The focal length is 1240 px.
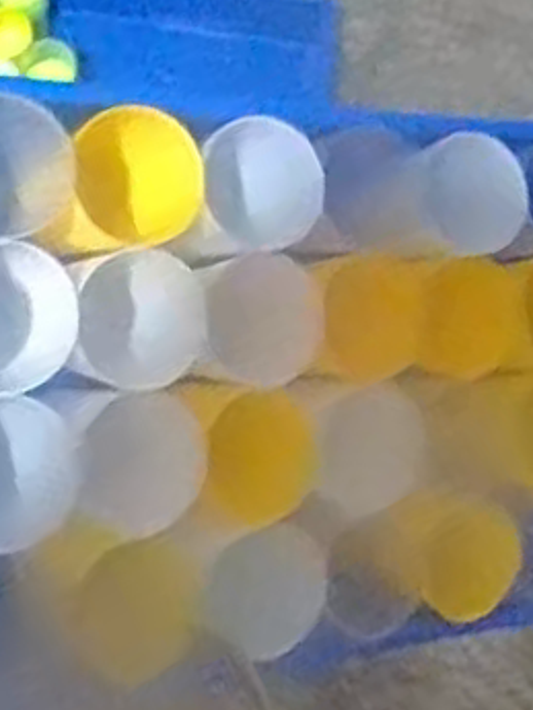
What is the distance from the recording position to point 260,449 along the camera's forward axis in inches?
23.04

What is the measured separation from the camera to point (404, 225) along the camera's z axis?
641 millimetres

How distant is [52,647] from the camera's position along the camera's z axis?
55.3 centimetres

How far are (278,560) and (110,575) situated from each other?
82 millimetres

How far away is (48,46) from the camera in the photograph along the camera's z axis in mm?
1337

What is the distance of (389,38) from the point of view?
150.2cm

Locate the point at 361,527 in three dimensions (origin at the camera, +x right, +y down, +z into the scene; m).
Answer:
(0.047, 0.086, 0.634)

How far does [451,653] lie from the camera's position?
132.7 cm

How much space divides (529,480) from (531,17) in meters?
0.99

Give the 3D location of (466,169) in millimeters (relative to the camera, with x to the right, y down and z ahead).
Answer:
(105, -97, 647)

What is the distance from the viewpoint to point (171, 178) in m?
0.55

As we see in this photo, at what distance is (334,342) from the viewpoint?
623 mm

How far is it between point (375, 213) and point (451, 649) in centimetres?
79.7

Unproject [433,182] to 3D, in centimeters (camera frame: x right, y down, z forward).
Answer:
(8.7, -9.0, 64.4)

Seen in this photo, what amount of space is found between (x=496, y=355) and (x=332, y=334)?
10.5 cm

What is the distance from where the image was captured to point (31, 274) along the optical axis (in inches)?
20.32
